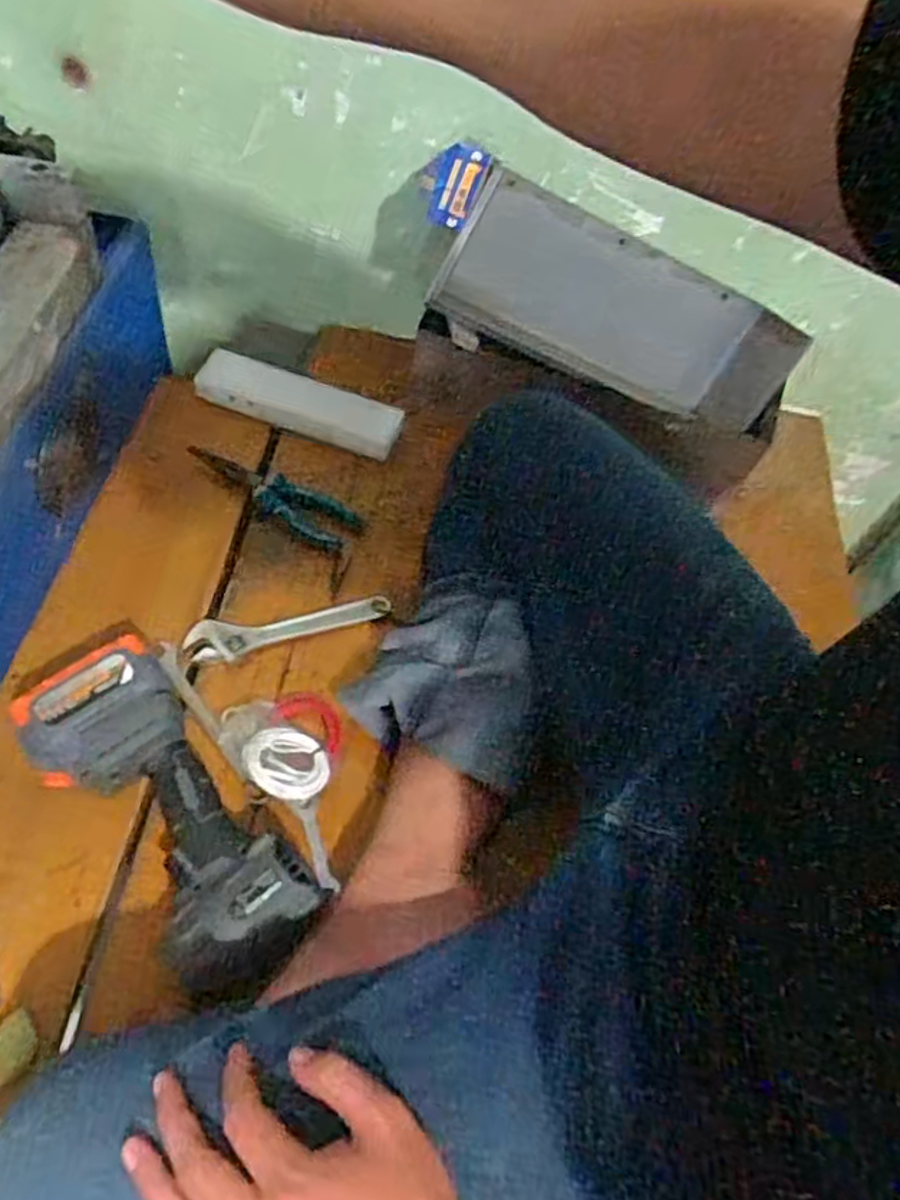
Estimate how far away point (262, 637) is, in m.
0.770
